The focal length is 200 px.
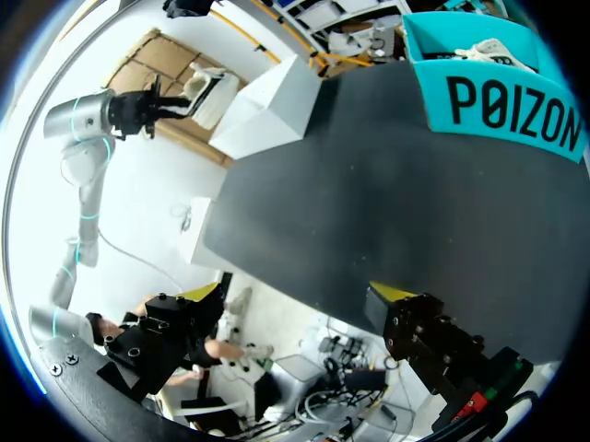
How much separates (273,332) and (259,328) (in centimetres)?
16.0

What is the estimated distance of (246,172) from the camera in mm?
664

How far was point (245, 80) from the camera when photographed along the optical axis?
1.438 m

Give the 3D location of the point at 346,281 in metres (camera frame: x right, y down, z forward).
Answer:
(0.084, 0.105, 0.307)

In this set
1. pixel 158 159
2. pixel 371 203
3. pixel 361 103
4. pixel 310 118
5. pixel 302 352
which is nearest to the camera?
pixel 371 203

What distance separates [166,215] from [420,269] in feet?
5.147

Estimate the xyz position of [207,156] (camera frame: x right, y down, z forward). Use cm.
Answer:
(-68.1, -48.5, 135.9)

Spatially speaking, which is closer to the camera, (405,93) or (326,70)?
(405,93)

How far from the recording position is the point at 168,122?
106.5 cm

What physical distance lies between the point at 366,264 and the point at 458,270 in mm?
151

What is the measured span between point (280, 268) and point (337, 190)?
20.3 cm

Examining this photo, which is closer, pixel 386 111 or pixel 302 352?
pixel 386 111

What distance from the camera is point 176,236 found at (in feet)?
4.415

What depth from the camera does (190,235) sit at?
1.235 m

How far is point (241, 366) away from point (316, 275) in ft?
5.078

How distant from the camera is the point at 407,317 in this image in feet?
0.197

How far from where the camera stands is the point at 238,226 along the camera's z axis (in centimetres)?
57.7

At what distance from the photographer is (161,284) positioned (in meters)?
1.261

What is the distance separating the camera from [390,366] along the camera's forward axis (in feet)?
2.065

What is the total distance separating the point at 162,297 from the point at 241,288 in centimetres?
174.1

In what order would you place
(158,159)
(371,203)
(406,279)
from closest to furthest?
(406,279) → (371,203) → (158,159)

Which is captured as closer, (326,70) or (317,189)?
(317,189)

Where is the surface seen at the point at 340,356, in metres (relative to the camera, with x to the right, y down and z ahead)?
(0.222, 0.684, 0.770)
